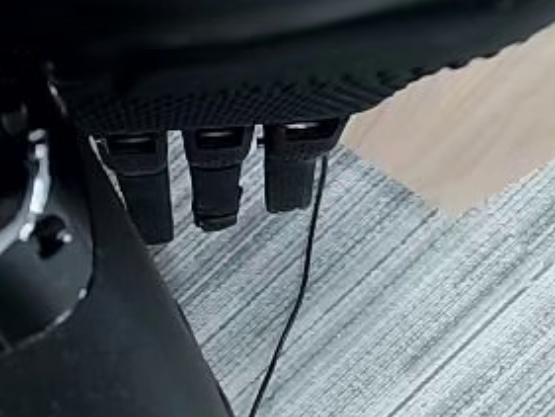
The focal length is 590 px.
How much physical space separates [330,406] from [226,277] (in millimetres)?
164

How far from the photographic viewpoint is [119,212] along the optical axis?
6.3cm

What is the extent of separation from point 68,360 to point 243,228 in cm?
57.4

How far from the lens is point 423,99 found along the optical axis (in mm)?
499

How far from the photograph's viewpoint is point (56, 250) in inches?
2.07

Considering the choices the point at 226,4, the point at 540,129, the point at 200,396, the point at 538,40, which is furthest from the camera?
the point at 540,129

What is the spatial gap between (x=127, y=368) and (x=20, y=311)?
0.56 inches

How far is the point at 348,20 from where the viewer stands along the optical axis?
0.179ft

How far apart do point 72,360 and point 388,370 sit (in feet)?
1.95

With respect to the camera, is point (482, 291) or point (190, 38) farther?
point (482, 291)

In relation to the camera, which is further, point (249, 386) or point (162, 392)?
point (249, 386)

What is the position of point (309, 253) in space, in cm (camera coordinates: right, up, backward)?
(3.0, -4.7, -63.5)

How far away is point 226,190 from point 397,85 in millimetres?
74

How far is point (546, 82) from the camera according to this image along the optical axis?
1.370 feet

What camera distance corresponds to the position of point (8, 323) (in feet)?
0.17

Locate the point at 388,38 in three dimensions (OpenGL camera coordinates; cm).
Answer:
(0.9, 1.5, -5.9)

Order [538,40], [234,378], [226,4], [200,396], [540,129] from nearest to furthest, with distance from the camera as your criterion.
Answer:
[226,4]
[200,396]
[538,40]
[540,129]
[234,378]

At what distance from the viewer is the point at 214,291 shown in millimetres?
608

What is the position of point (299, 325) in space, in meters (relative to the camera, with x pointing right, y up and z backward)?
(0.021, -0.118, -0.614)

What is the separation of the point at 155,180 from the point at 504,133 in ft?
1.28

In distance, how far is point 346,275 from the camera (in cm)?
63.5

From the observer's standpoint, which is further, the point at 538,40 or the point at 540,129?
the point at 540,129

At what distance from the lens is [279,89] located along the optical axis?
0.07m
